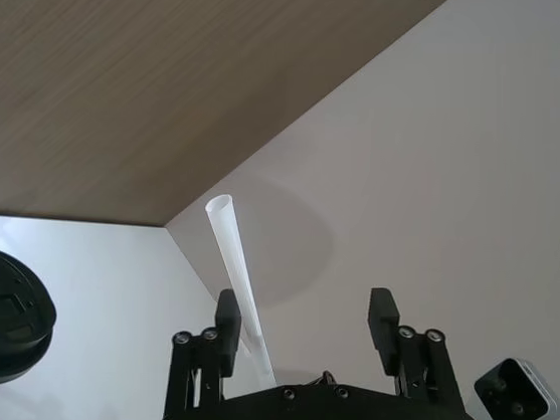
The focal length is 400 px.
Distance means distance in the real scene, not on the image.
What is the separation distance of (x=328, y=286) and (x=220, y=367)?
57.2 centimetres

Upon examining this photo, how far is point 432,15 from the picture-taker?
0.68 m

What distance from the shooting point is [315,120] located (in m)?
0.74

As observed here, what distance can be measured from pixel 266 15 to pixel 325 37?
14.8 cm

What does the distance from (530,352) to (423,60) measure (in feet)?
1.67

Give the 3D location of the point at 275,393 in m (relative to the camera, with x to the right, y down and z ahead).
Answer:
(-0.001, 0.058, 0.122)

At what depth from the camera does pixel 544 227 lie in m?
0.60

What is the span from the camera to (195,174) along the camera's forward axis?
2.262 ft

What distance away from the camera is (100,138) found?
436 millimetres

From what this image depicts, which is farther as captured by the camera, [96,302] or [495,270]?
[495,270]

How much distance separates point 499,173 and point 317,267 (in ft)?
1.12

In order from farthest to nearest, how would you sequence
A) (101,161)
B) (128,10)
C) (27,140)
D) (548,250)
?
(548,250)
(101,161)
(27,140)
(128,10)

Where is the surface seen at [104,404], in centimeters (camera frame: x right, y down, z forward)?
(-17.4, 19.3, 38.8)

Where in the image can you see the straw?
(234, 261)

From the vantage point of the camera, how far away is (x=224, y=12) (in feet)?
1.28

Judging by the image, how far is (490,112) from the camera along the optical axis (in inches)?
25.12

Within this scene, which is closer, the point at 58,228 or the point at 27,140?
the point at 27,140

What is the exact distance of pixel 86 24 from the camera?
30.7 cm
